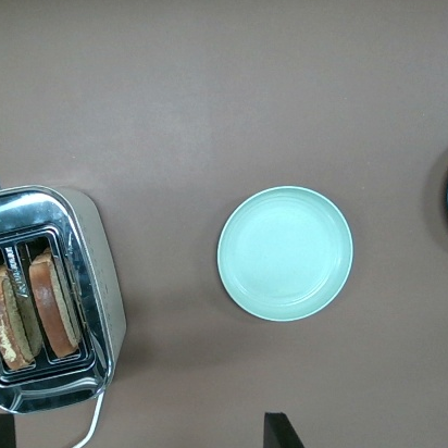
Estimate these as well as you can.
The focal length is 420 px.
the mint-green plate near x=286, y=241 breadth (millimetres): 198
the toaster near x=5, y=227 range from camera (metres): 0.44
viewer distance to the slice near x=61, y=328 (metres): 0.42
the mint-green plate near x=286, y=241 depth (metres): 0.62
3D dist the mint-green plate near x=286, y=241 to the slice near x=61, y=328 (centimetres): 36
